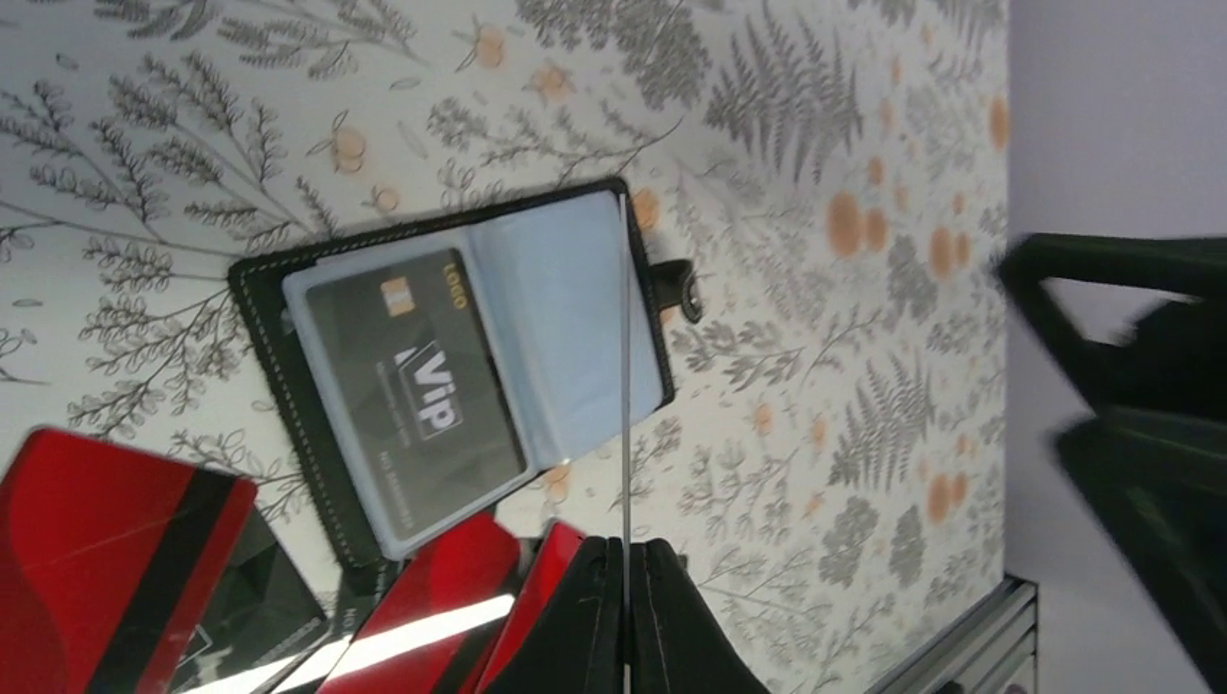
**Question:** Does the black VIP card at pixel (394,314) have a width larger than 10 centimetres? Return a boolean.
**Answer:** false

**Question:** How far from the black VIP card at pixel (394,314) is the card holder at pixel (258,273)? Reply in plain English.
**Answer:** About 4.0 centimetres.

